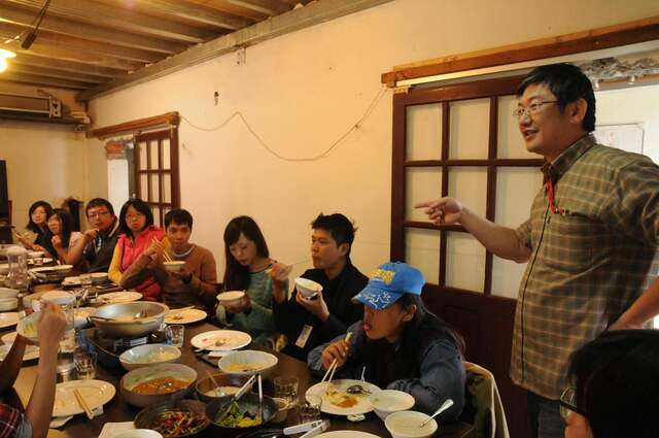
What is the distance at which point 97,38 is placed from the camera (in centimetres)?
414

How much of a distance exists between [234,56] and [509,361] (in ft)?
11.2

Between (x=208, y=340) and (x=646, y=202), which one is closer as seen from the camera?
(x=646, y=202)

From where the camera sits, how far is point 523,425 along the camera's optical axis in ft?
7.86

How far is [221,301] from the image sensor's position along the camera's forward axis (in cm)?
219

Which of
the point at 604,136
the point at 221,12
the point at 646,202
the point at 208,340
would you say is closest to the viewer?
the point at 646,202

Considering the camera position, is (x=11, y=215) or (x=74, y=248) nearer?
(x=74, y=248)

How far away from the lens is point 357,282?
7.55ft

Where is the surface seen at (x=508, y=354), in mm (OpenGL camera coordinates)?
(957, -722, -2438)

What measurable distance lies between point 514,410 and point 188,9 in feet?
11.6

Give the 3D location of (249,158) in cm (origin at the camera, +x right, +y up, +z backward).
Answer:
(-72, 55, -413)

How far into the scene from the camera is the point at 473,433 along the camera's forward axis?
1.30 meters

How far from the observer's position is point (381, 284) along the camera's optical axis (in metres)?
1.59

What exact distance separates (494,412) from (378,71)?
2239 millimetres

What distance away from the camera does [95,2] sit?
3.46 m

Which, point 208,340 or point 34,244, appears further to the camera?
point 34,244

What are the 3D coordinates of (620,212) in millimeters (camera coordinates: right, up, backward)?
(823, 17, -1288)

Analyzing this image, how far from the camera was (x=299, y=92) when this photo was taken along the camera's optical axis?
3.60m

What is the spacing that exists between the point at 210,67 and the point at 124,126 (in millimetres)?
2032

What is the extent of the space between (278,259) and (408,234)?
1.36 metres

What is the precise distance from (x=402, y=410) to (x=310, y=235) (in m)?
2.35

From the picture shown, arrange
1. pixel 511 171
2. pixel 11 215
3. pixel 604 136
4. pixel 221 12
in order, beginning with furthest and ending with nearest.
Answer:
pixel 11 215 > pixel 604 136 > pixel 221 12 > pixel 511 171

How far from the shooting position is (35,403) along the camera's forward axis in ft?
4.07
